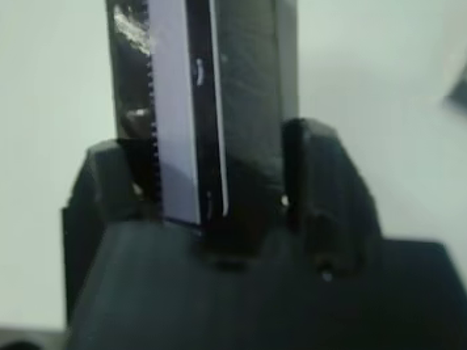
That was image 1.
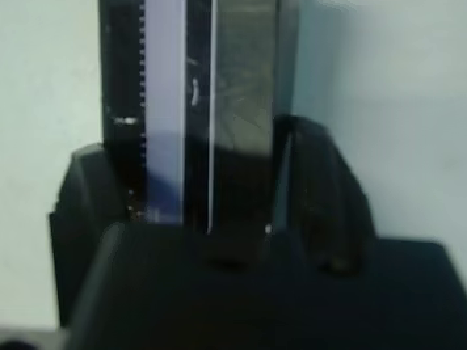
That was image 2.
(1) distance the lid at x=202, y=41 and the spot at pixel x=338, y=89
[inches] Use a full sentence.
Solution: The estimated distance from the spot at pixel x=338, y=89 to the lid at x=202, y=41 is 2.5 inches.
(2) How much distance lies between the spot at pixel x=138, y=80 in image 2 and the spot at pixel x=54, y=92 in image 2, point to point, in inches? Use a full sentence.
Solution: Measured point to point, the spot at pixel x=138, y=80 in image 2 and the spot at pixel x=54, y=92 in image 2 are 3.6 inches apart.
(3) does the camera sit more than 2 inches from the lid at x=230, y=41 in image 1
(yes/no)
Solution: Yes
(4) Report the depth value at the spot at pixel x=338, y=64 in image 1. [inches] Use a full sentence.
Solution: From where the picture was taken, the spot at pixel x=338, y=64 in image 1 is about 8.9 inches away.
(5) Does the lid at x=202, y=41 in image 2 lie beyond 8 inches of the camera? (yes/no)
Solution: No
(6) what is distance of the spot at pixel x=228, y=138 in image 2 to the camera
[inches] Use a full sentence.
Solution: In camera coordinates, the spot at pixel x=228, y=138 in image 2 has a depth of 3.9 inches.
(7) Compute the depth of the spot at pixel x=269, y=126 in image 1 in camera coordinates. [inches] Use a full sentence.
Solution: The spot at pixel x=269, y=126 in image 1 has a depth from the camera of 3.8 inches.
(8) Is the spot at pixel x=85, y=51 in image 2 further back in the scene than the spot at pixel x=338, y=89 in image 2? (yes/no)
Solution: Yes
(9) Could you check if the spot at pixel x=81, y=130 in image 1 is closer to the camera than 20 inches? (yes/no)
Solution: Yes
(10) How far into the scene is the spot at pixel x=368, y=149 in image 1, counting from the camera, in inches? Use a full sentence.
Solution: The camera's distance to the spot at pixel x=368, y=149 in image 1 comes out to 7.9 inches.
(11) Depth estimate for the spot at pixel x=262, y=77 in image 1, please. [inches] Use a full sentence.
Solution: The estimated depth of the spot at pixel x=262, y=77 in image 1 from the camera is 3.8 inches.
